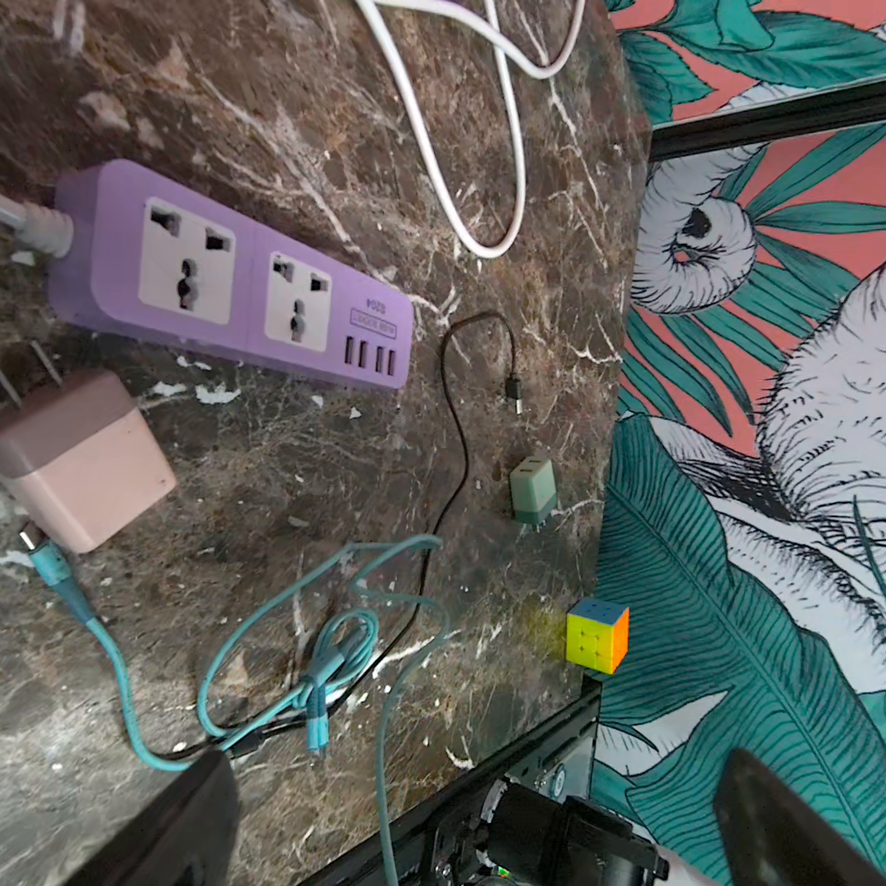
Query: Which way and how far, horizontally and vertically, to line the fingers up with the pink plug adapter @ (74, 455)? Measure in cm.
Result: Correction is 12.7 centimetres to the left and 1.3 centimetres up.
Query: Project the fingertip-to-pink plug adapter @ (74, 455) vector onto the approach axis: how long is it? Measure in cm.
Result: About 9.5 centimetres along the axis.
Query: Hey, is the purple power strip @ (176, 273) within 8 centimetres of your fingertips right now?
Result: Nope.
